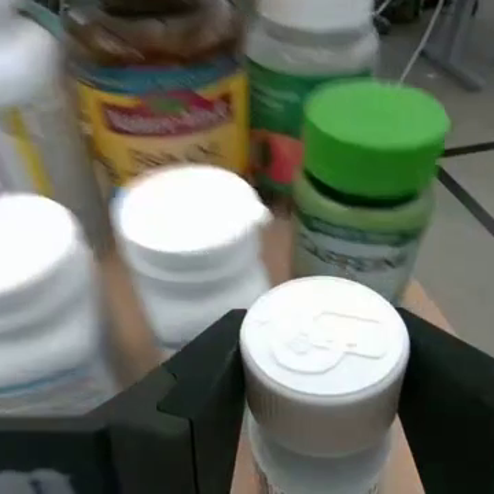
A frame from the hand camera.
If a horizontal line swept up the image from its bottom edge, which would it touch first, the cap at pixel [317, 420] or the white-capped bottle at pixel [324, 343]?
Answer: the cap
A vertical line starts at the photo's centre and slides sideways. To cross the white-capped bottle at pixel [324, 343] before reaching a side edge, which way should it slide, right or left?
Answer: right
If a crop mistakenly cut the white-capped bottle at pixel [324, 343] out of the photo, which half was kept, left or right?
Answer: left
